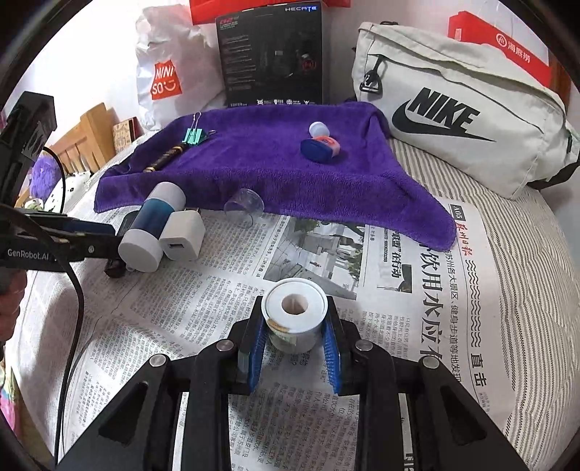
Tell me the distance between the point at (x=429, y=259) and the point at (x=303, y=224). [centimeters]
Approx. 10.0 centimeters.
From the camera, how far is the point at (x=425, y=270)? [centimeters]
Approx. 13.6 centimeters.
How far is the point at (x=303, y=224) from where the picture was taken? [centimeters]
Approx. 17.4 centimeters.
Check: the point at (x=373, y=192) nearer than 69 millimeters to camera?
No.
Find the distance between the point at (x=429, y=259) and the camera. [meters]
Approx. 0.142 meters.
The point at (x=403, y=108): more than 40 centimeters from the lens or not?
No.
